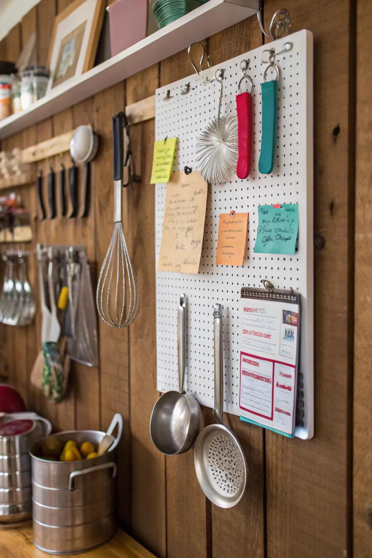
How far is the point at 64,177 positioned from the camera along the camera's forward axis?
1.62m

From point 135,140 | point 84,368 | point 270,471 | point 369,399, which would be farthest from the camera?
point 84,368

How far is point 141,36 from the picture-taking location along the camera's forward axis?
3.82ft

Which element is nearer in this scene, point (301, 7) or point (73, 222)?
point (301, 7)

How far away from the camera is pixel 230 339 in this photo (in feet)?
3.30

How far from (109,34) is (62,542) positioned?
4.27 feet

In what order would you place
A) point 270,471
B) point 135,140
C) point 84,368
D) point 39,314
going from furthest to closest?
point 39,314 → point 84,368 → point 135,140 → point 270,471

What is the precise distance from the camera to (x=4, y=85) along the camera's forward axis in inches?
71.7

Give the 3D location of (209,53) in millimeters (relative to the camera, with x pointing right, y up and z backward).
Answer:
(48, 466, -1051)

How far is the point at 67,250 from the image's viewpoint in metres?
1.56

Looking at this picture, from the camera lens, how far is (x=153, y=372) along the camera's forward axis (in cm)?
126

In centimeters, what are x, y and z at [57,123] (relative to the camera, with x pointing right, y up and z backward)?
(-42, 51, -165)

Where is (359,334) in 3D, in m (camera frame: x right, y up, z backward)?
(0.27, -0.09, -0.80)

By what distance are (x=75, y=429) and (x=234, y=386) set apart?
81 cm

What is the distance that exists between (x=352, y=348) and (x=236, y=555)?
520mm

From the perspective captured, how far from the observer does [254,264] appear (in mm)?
950

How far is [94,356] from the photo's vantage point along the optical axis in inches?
58.4

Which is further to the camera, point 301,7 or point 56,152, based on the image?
point 56,152

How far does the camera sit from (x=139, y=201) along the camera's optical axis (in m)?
1.29

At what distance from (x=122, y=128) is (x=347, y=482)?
0.94 meters

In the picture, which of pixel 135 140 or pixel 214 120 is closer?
pixel 214 120

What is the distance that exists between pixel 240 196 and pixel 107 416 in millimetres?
801

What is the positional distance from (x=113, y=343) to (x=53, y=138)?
720 millimetres
